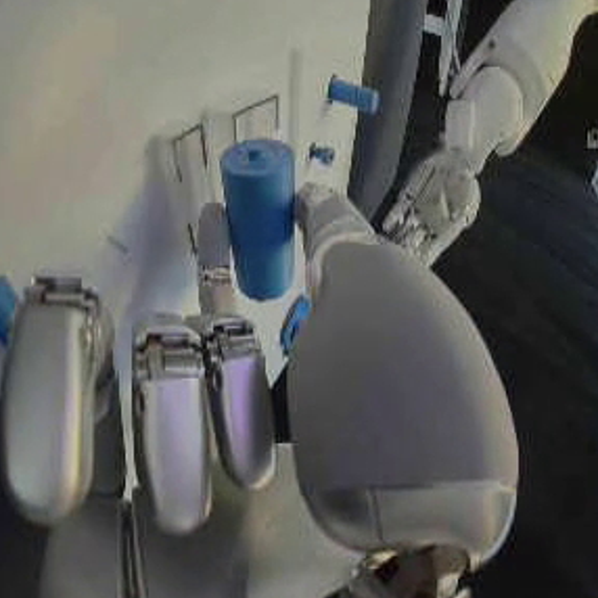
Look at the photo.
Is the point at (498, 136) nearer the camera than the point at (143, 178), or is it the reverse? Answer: point at (143, 178)
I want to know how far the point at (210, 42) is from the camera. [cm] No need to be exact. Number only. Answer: 12
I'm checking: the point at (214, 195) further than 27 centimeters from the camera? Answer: no
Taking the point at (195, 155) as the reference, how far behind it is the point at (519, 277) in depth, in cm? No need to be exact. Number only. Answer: 95
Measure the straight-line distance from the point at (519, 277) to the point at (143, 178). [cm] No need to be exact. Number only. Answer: 146
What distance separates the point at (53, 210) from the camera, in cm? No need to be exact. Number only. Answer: 8
